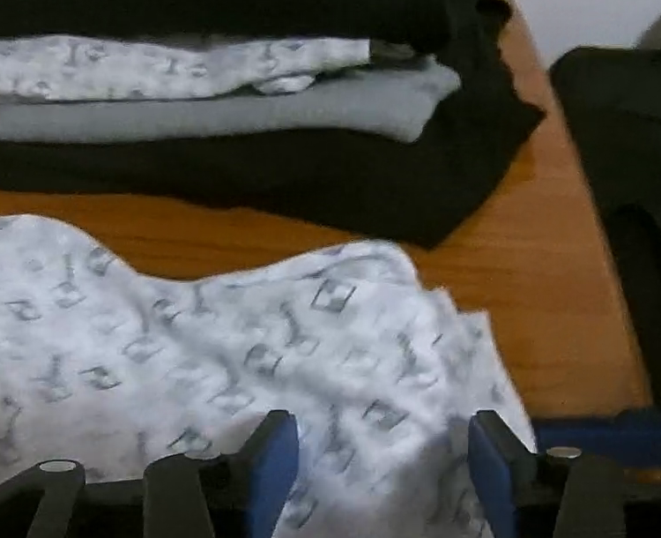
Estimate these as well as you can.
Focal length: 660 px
camera-to-point (187, 253) distance:
25.9 centimetres
depth to point (322, 202):
27.5 centimetres
range point (583, 278) to point (304, 107):
13.8 centimetres
Euclidean distance point (246, 126) to point (35, 9):
12.6 centimetres
